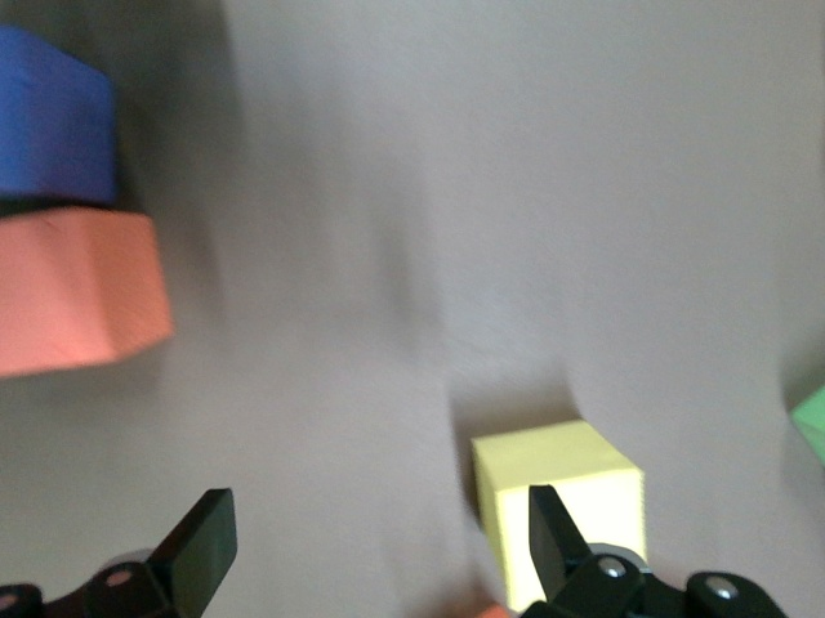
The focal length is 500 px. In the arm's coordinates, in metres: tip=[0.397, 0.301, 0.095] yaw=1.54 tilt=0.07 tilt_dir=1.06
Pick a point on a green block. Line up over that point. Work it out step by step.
Green block: pixel (806, 408)
Where the gripper would land: (382, 395)
Error right in the image ≈ 0.239 m
Error up in the image ≈ -0.015 m
Image right, in the arm's axes = (cos(yaw), sin(yaw)) = (cos(1.54), sin(1.54)) = (0.031, 1.000)
Image up, in the arm's axes = (-sin(yaw), cos(yaw)) = (-1.000, 0.031)
Move = error right * image right + error up * image up = 0.239 * (0.031, 1.000) + (-0.015) * (-1.000, 0.031) = (0.022, 0.239) m
Goal = tip + move = (0.397, 0.301) + (0.022, 0.239) = (0.419, 0.540) m
Distance to move = sqrt(0.022^2 + 0.239^2) = 0.240 m
Lined up before the move (within 0.02 m)? 0.240 >= 0.02, so no
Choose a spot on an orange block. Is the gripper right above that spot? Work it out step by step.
Orange block: pixel (84, 301)
Where the gripper would land: (382, 395)
Error right in the image ≈ -0.112 m
Error up in the image ≈ 0.061 m
Image right, in the arm's axes = (cos(yaw), sin(yaw)) = (cos(1.54), sin(1.54)) = (0.031, 1.000)
Image up, in the arm's axes = (-sin(yaw), cos(yaw)) = (-1.000, 0.031)
Move = error right * image right + error up * image up = -0.112 * (0.031, 1.000) + 0.061 * (-1.000, 0.031) = (-0.064, -0.110) m
Goal = tip + move = (0.397, 0.301) + (-0.064, -0.110) = (0.333, 0.191) m
Distance to move = sqrt((-0.064)^2 + (-0.110)^2) = 0.127 m
Lined up (within 0.02 m)? 0.127 >= 0.02, so no
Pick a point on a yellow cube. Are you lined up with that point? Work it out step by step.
Yellow cube: pixel (565, 456)
Where the gripper would land: (382, 395)
Error right in the image ≈ 0.088 m
Error up in the image ≈ -0.022 m
Image right, in the arm's axes = (cos(yaw), sin(yaw)) = (cos(1.54), sin(1.54)) = (0.031, 1.000)
Image up, in the arm's axes = (-sin(yaw), cos(yaw)) = (-1.000, 0.031)
Move = error right * image right + error up * image up = 0.088 * (0.031, 1.000) + (-0.022) * (-1.000, 0.031) = (0.025, 0.087) m
Goal = tip + move = (0.397, 0.301) + (0.025, 0.087) = (0.422, 0.388) m
Distance to move = sqrt(0.025^2 + 0.087^2) = 0.091 m
Lined up (within 0.02 m)? 0.091 >= 0.02, so no
